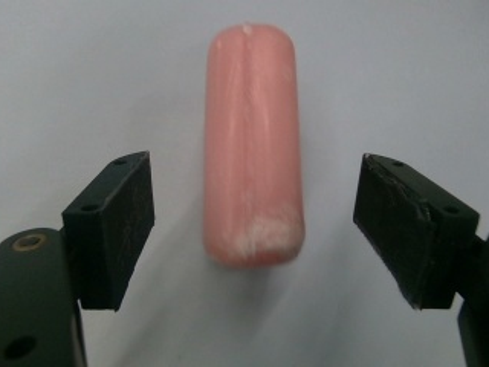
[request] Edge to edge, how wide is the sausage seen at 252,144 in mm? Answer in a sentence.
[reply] The sausage seen at 252,144 is approximately 29 mm in width.
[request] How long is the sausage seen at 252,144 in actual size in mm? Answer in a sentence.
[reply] The overall length of the sausage seen at 252,144 works out to 75 mm.
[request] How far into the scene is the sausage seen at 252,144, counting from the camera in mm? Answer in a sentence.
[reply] The sausage seen at 252,144 is at a depth of 96 mm.
